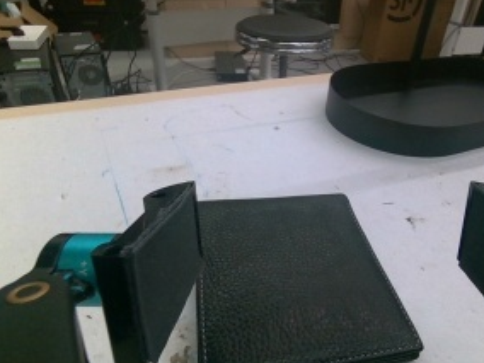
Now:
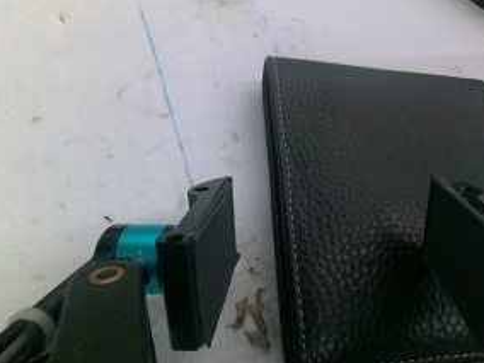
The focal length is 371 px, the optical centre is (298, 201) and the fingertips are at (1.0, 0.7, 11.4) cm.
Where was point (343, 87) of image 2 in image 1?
[241, 213]
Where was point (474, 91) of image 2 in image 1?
[335, 202]
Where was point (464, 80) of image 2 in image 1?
[329, 196]
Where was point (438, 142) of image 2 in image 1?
[309, 238]
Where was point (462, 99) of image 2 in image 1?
[326, 208]
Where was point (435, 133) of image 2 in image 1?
[308, 233]
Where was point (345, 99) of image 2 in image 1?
[241, 220]
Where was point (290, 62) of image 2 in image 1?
[207, 203]
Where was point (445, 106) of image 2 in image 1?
[317, 214]
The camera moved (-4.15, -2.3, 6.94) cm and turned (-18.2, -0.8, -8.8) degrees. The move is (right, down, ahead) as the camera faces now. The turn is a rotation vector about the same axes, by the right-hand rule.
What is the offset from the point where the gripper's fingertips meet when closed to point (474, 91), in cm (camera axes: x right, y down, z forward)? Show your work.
In image 1: (335, 202)
Lens distortion: small
Without the rotation = (335, 202) rotated by (18.2, 0.8, 8.8) degrees = (351, 87)
Shift in x = 351 - 474 = -123 px
Pixels from centre = 351 - 298 = 53 px
Depth = (focal length × move right - pixels from centre × move ahead) / shift = (371 × (-4.15) - 53 × 6.94) / (-123) = (-1539.65 - 367.82) / (-123) = -1907.47 / (-123) = 15.5 cm
Right of the camera = (x - centre x) × depth / focal length = (474 - 298) × 15.5 / 371 = 7.4 cm
Down from the camera = (y - centre y) × depth / focal length = (91 - 201) × 15.5 / 371 = -4.6 cm
From the fingertips = (right, down, depth) - fingertips = (7.4, -4.6, 15.5) - (1.0, 0.7, 11.4) = (6.4, -5.3, 4.1) cm
Between the fingers? no
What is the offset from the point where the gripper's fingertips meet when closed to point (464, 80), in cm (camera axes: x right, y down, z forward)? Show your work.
In image 1: (329, 196)
Lens distortion: small
Without the rotation = (329, 196) rotated by (18.2, 0.8, 8.8) degrees = (346, 80)
Shift in x = 346 - 464 = -118 px
Pixels from centre = 346 - 298 = 48 px
Depth = (focal length × move right - pixels from centre × move ahead) / shift = (371 × (-4.15) - 48 × 6.94) / (-118) = (-1539.65 - 333.12) / (-118) = -1872.77 / (-118) = 15.9 cm
Right of the camera = (x - centre x) × depth / focal length = (464 - 298) × 15.9 / 371 = 7.1 cm
Down from the camera = (y - centre y) × depth / focal length = (80 - 201) × 15.9 / 371 = -5.2 cm
From the fingertips = (right, down, depth) - fingertips = (7.1, -5.2, 15.9) - (1.0, 0.7, 11.4) = (6.1, -5.9, 4.5) cm
Between the fingers? no
